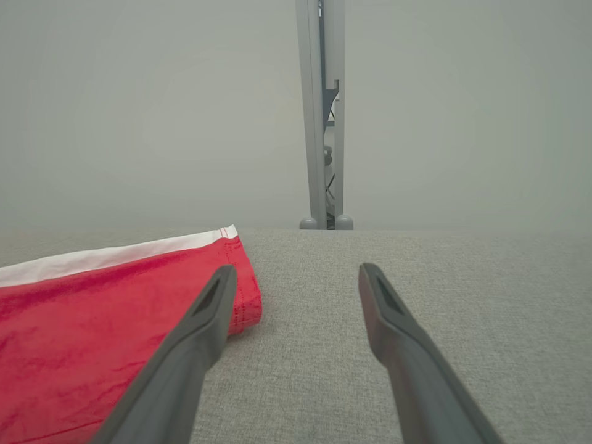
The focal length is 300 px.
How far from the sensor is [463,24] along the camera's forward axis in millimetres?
488

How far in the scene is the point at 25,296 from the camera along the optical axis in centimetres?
22.5

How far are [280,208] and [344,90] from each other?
258mm

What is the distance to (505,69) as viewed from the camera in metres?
0.50

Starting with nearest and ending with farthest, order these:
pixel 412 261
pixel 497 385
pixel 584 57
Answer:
1. pixel 497 385
2. pixel 412 261
3. pixel 584 57

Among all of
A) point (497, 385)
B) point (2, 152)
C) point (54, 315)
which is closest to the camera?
point (497, 385)

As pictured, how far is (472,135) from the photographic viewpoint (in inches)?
21.78

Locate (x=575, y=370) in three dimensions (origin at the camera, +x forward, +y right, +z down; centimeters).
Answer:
(17.1, 16.8, 8.9)

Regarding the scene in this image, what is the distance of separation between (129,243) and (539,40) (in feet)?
2.17

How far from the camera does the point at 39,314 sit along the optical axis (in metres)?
0.21

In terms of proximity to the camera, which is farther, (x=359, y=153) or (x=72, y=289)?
(x=359, y=153)

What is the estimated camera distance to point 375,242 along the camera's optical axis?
322 millimetres

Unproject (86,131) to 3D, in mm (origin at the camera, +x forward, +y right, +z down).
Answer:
(640, -436, -188)

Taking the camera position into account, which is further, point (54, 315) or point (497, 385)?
point (54, 315)

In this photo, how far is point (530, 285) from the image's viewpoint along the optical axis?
0.799 feet

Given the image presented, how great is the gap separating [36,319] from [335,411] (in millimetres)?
219

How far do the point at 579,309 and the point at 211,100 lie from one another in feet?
1.96

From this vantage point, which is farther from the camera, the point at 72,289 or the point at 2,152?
the point at 2,152

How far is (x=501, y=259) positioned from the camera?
28.1 cm

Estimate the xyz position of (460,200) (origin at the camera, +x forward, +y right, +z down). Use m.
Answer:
(0.606, 0.325, -0.042)

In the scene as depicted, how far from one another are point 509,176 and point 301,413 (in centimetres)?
60.2

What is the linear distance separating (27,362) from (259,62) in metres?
0.53

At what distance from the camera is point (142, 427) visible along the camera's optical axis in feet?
0.18
